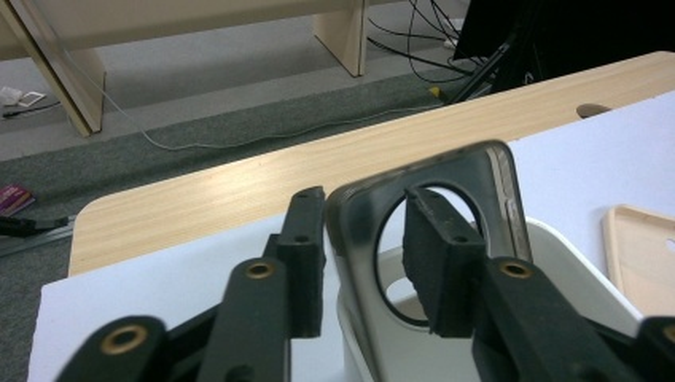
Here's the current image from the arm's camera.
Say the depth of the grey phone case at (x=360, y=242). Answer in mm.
around 120 millimeters
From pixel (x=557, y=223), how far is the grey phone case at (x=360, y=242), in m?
around 0.220 meters
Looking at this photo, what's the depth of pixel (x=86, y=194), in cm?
around 121.9 centimeters
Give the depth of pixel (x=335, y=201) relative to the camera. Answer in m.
around 0.118 meters
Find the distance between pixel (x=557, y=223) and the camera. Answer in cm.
around 26.6 centimeters
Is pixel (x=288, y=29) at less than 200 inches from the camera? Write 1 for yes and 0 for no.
1
